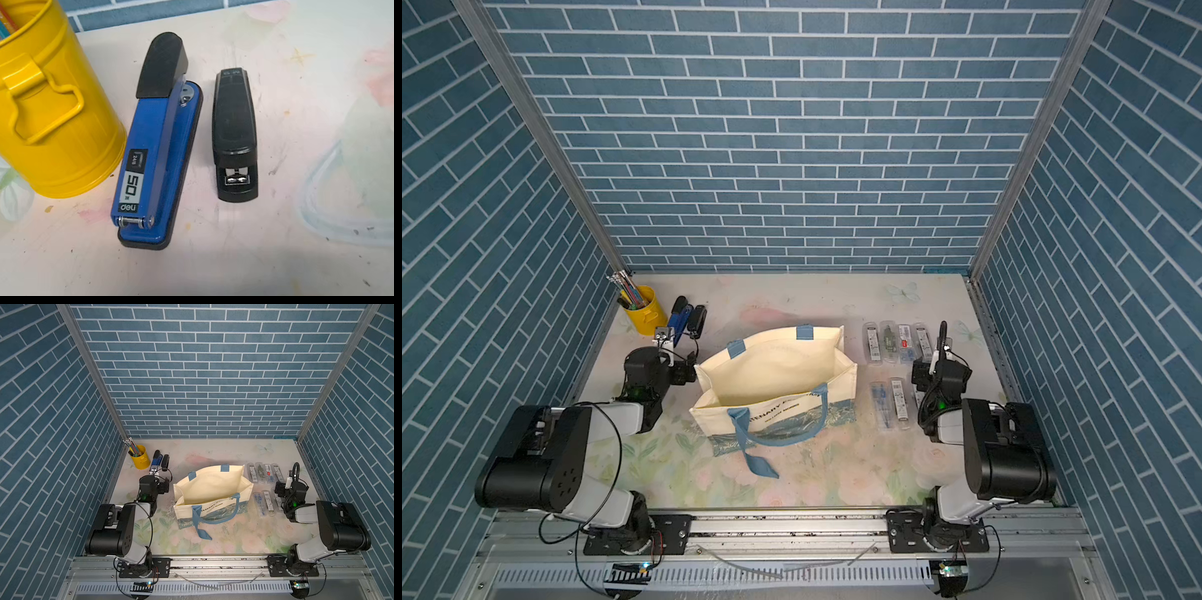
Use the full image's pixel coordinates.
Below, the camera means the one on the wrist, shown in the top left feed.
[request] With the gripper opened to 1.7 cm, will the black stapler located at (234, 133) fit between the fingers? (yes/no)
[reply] No.
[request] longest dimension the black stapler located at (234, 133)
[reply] Roughly 10.6 cm.
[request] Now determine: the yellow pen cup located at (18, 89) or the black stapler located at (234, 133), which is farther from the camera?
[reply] The black stapler is farther.
